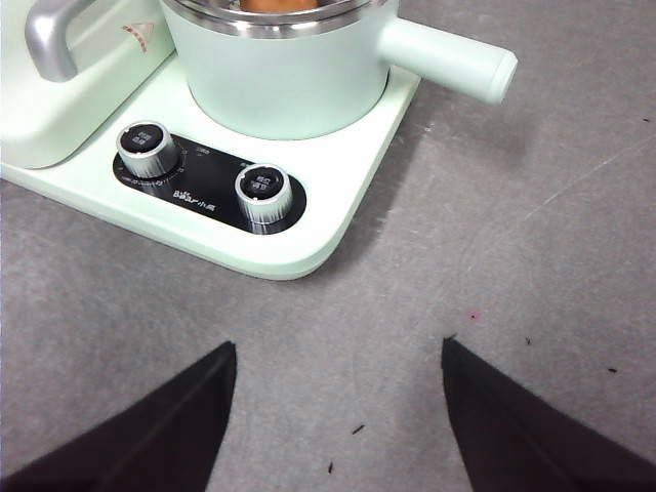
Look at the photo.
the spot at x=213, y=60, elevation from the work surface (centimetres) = 11.3
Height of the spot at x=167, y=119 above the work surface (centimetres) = 5.6
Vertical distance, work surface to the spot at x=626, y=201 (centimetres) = 0.0
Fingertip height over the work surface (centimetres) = 17.2
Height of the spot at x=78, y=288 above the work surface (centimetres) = 0.0
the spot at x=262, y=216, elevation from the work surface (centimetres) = 6.3
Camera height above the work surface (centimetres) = 29.2
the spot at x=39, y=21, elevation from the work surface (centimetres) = 12.3
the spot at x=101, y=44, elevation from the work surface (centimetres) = 9.2
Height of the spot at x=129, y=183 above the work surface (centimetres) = 5.8
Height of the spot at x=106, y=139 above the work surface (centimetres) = 5.6
